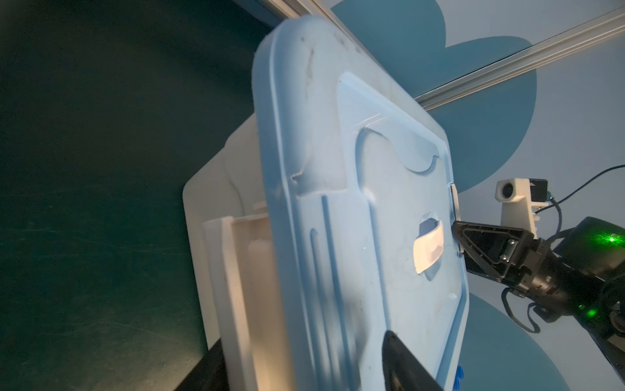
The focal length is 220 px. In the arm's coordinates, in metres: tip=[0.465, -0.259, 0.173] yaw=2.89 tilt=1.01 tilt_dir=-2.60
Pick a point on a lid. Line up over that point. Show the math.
Lid: pixel (354, 150)
Where the gripper would land: (305, 341)
Offset right in the picture ≈ 0.015 m
Offset up in the picture ≈ 0.081 m
Picture right, in the arm's axes = (cos(yaw), sin(yaw)) = (cos(2.89), sin(2.89)) = (-0.969, 0.249)
Picture up, in the arm's axes = (-sin(yaw), cos(yaw)) = (-0.249, -0.969)
Move = offset right · picture right + offset up · picture up = 0.015 · (-0.969, 0.249) + 0.081 · (-0.249, -0.969) = (-0.035, -0.075) m
Target = tip + move = (0.465, -0.259) + (-0.035, -0.075) = (0.430, -0.334) m
Length of the move = √((-0.035)² + (-0.075)²) = 0.083 m
Already lined up (within 0.02 m)? 0.083 ≥ 0.02, so no
